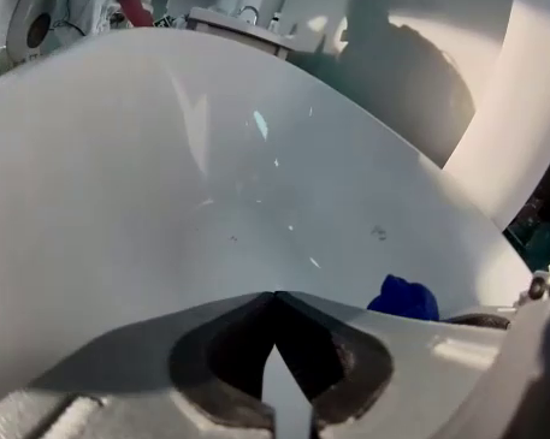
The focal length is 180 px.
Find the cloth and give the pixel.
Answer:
(407, 298)

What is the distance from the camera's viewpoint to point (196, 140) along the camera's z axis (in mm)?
503

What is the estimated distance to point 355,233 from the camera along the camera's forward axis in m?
0.488

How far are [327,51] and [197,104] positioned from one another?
0.776 m

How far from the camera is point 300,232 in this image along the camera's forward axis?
599mm

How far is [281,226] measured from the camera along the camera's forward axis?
62.4 centimetres

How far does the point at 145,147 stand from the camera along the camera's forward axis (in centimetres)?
37.1

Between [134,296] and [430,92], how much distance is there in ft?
3.445

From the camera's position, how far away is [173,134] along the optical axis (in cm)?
43.9

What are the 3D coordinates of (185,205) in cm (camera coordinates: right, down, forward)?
(-27.8, -4.3, 53.4)

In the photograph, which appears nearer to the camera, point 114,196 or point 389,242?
point 114,196

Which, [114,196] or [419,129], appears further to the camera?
[419,129]

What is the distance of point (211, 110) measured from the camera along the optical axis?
0.499 meters

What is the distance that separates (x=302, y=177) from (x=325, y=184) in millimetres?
85

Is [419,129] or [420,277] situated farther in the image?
[419,129]

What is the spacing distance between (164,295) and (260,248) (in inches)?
11.57

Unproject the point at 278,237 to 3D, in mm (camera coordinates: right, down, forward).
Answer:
(12, 60, 599)

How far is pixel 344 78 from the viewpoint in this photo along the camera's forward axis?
0.676 m
